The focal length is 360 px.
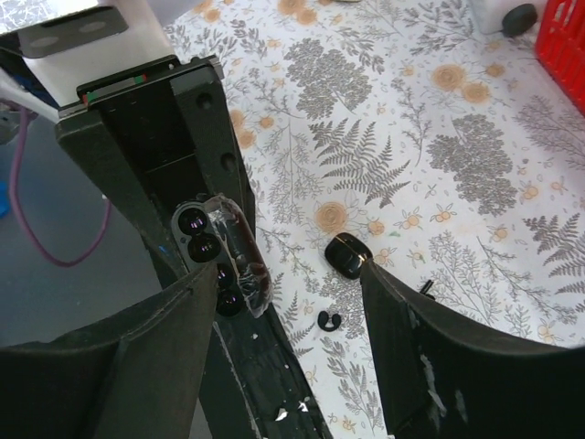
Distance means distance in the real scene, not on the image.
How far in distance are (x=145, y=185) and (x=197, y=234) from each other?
1.43 inches

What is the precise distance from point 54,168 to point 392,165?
0.558 meters

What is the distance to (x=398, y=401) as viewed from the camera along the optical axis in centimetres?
9.4

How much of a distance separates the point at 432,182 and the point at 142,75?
0.356m

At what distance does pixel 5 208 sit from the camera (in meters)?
0.605

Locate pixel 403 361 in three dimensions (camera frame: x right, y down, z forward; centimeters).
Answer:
(2.8, 3.5, 9.0)

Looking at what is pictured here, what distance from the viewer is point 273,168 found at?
1.620 feet

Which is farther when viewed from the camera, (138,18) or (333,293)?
(333,293)

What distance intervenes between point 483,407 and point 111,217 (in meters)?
0.581

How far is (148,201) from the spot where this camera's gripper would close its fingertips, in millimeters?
83

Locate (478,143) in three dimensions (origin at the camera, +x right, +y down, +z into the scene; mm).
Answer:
(223, -97, 429)

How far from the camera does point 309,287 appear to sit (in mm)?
435

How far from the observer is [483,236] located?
39.9 cm

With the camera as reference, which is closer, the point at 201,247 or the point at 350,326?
the point at 201,247

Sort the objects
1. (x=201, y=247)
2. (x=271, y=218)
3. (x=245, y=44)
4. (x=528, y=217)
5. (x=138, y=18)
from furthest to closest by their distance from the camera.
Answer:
(x=245, y=44), (x=271, y=218), (x=528, y=217), (x=201, y=247), (x=138, y=18)

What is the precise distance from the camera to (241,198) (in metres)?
0.193

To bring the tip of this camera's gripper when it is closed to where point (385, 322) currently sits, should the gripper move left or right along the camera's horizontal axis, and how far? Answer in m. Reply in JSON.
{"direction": "right", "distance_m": 0.029}

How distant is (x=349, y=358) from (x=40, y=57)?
0.376 m

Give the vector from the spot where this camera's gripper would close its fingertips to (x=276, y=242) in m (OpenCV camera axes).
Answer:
(-0.020, 0.006, 0.313)

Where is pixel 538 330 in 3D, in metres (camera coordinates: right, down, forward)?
(0.250, 0.109, 0.360)

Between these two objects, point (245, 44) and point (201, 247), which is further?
point (245, 44)

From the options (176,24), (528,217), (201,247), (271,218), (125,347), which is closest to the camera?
(125,347)

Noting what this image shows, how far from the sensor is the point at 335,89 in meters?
0.504

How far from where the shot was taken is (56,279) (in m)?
0.544

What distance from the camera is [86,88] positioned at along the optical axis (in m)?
0.161

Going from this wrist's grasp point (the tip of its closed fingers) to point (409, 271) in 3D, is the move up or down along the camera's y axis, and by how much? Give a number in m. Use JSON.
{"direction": "down", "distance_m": 0.035}
